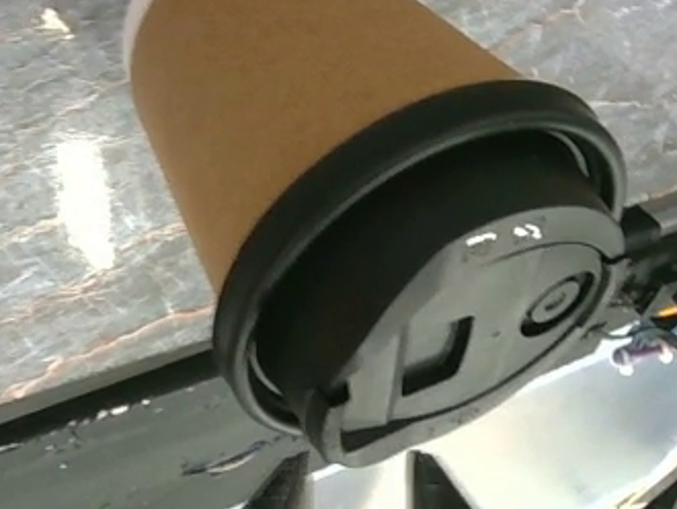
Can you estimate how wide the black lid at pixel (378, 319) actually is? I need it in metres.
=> ~0.082 m
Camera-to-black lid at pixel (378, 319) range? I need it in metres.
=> ~0.128 m
